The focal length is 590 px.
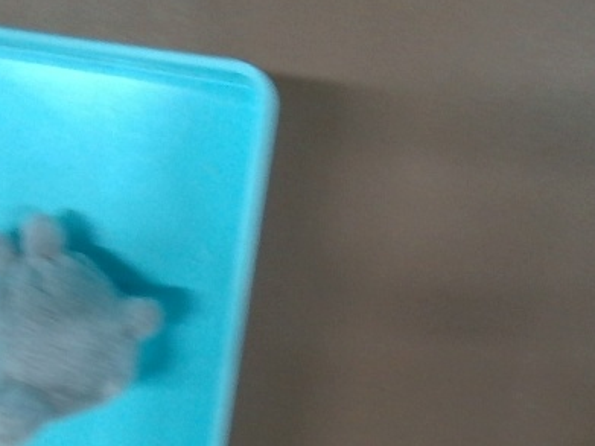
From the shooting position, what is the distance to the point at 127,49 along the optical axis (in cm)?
20.9

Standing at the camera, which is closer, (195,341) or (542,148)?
(542,148)

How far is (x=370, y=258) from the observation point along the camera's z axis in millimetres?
336

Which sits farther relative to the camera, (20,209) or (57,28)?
(20,209)

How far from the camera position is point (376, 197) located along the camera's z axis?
32.8 cm

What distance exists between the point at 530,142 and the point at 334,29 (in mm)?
118

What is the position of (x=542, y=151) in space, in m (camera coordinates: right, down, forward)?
(0.129, -0.037, 0.321)

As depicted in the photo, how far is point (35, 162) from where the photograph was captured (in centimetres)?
32.5

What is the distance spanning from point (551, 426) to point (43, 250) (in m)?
0.320

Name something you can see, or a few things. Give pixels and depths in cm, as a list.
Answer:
- small tan plush toy (57, 331): 29.4 cm

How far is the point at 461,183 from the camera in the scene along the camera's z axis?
326 millimetres

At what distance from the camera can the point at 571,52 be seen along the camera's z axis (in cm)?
31.0

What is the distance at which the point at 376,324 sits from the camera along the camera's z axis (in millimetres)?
346

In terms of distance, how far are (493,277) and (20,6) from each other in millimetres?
292

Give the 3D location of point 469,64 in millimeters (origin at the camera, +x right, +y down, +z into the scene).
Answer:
(87, -79, 311)

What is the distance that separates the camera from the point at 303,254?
1.101ft

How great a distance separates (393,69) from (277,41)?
0.060 metres
